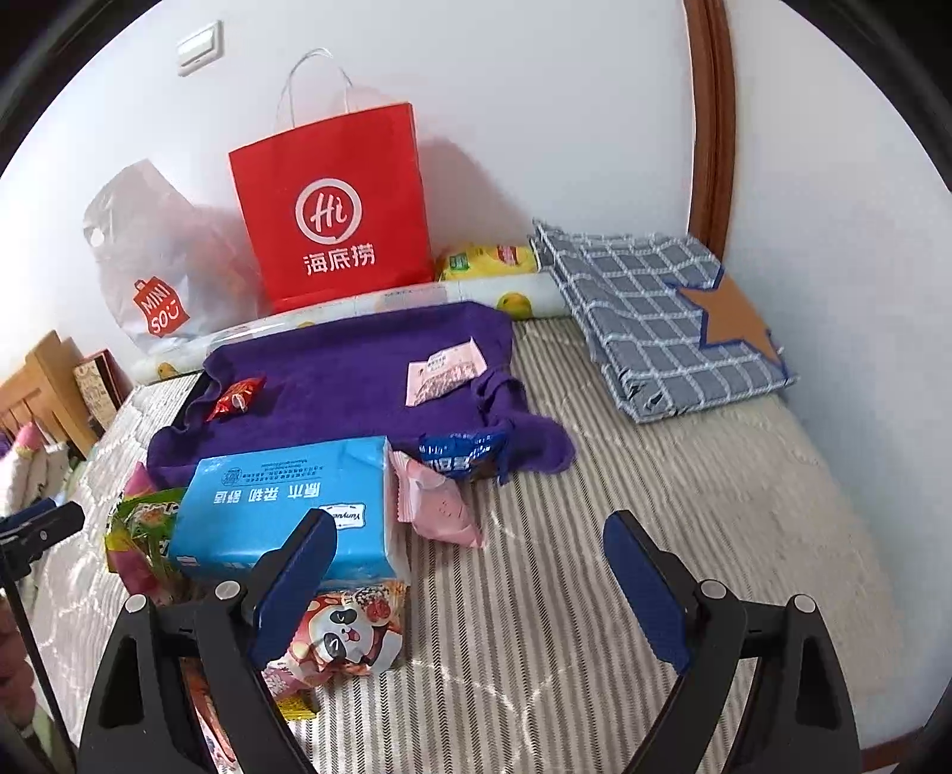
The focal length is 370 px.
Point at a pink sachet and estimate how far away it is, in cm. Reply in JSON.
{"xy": [444, 370], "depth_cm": 32.6}
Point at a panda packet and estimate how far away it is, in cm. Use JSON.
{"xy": [345, 637], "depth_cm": 14.3}
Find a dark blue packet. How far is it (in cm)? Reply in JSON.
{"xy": [462, 455], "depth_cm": 23.7}
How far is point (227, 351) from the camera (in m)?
0.38
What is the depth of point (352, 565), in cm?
17.3
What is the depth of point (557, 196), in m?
0.48
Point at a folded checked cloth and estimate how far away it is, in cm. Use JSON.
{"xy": [661, 315], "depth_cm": 36.4}
